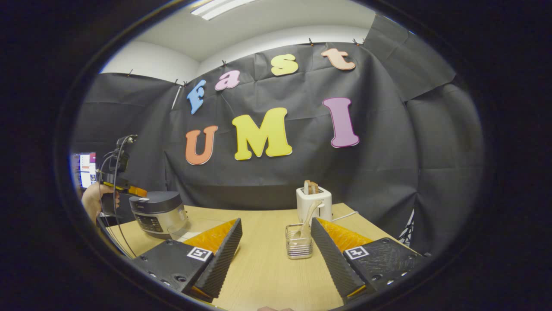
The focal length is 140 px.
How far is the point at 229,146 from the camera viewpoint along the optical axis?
35.15 inches

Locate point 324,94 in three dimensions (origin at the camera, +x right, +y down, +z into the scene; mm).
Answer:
(306, -492, 694)

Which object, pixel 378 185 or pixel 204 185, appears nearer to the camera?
pixel 378 185

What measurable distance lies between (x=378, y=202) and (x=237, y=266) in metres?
0.78

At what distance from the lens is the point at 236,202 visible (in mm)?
884

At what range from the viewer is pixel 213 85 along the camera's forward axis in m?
0.99

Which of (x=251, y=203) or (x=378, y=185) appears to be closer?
(x=378, y=185)

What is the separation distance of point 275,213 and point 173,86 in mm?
1817

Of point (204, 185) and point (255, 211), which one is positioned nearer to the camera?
point (255, 211)

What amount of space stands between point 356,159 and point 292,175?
0.37 m

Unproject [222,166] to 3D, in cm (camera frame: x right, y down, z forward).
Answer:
(-33.1, -1.1, 90.0)

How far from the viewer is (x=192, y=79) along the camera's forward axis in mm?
1221

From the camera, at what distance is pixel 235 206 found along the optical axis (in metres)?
0.89

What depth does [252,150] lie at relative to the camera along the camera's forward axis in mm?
839

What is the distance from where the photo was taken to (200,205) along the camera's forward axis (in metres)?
0.99

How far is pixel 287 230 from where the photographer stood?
0.37 m

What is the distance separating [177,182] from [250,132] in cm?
83.1
